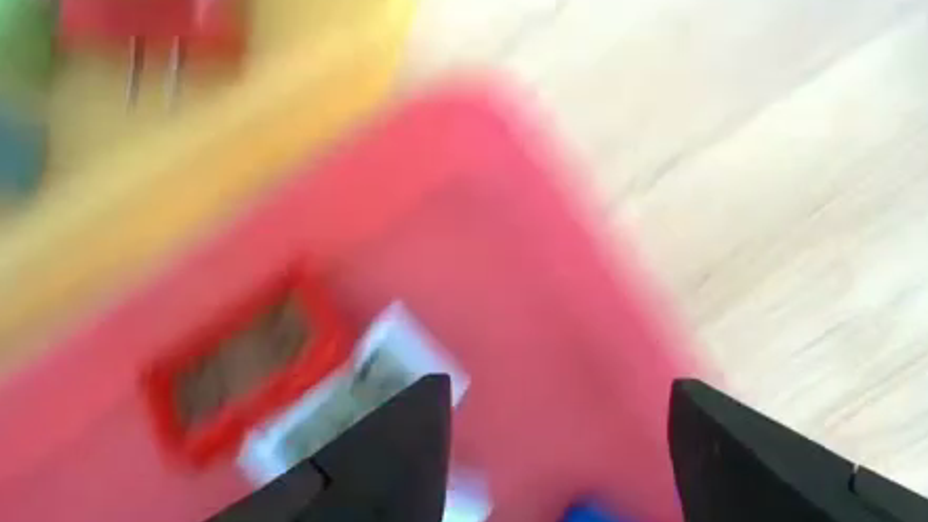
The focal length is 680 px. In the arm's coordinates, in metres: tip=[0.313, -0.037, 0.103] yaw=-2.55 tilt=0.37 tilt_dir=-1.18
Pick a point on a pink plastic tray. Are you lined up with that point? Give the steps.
Pink plastic tray: at (438, 219)
Going straight down, the gripper lands at: (500, 351)
Gap right in the image ≈ -0.020 m
Gap up in the image ≈ 0.044 m
Image right, in the arm's axes = (cos(yaw), sin(yaw)) = (cos(-2.55), sin(-2.55)) = (-0.830, -0.558)
Image up, in the arm's axes = (-sin(yaw), cos(yaw)) = (0.558, -0.830)
Move = gap right × image right + gap up × image up = -0.020 × (-0.830, -0.558) + 0.044 × (0.558, -0.830) = (0.041, -0.025) m
Goal = tip + move = (0.313, -0.037) + (0.041, -0.025) = (0.354, -0.062) m
Length of the move = √(0.041² + (-0.025)²) = 0.048 m
Lined up (within 0.02 m)? 0.048 ≥ 0.02, so no
